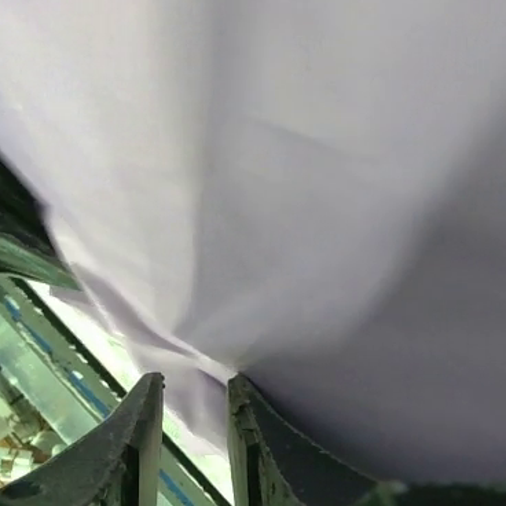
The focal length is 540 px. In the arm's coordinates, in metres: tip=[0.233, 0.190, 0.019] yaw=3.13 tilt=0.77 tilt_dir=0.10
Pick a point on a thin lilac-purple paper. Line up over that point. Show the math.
Thin lilac-purple paper: at (363, 201)
Going straight down, the gripper lands at: (199, 381)
Error right in the picture: about 0.026 m
Error up in the picture: about 0.079 m
Picture right, in the arm's axes = (cos(yaw), sin(yaw)) = (cos(3.13), sin(3.13)) = (-1.000, 0.012)
Picture up, in the arm's axes = (-sin(yaw), cos(yaw)) = (-0.012, -1.000)
Move = error right * picture right + error up * picture up = 0.026 * (-1.000, 0.012) + 0.079 * (-0.012, -1.000) = (-0.027, -0.079) m
Target = tip + move = (0.233, 0.190) + (-0.027, -0.079) = (0.206, 0.111) m
Distance to move = sqrt((-0.027)^2 + (-0.079)^2) = 0.083 m
Lined up before moving (within 0.02 m)? 0.083 >= 0.02, so no
